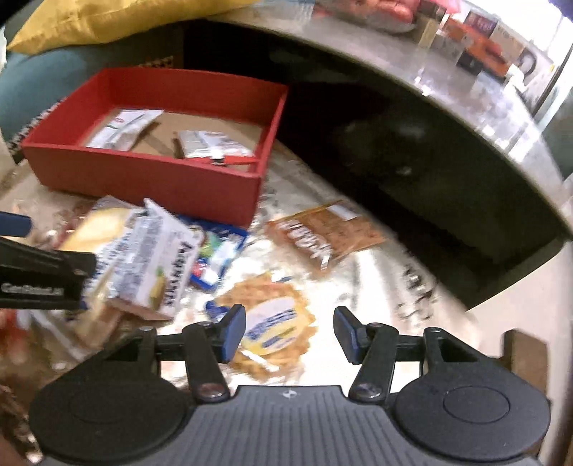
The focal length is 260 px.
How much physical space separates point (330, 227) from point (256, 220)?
0.075m

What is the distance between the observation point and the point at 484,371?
52 millimetres

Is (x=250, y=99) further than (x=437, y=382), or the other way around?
(x=250, y=99)

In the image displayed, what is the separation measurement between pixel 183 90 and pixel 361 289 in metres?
0.339

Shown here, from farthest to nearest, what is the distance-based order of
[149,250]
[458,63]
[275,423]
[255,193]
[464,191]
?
[458,63] > [464,191] > [255,193] > [149,250] > [275,423]

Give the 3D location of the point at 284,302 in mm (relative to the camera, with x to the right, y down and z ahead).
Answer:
(-3, 42, 203)

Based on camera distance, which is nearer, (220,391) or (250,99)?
(220,391)

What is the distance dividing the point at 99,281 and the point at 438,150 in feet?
1.083

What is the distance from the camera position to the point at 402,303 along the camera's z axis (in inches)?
10.09

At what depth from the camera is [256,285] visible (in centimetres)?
21.1

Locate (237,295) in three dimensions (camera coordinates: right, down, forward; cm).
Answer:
(-3.9, 3.8, 20.3)

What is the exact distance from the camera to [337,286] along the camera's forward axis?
0.250m

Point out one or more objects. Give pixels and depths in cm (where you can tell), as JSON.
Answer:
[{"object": "clear wrapper", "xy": [272, 333]}, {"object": "flat brown cracker pack", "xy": [322, 237], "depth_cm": 25.0}]

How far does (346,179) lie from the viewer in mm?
332

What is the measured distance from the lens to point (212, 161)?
0.211m

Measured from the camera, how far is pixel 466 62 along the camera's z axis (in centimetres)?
38.8

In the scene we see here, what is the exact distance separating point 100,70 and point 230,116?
229mm

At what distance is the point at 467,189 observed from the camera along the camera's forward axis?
0.240m
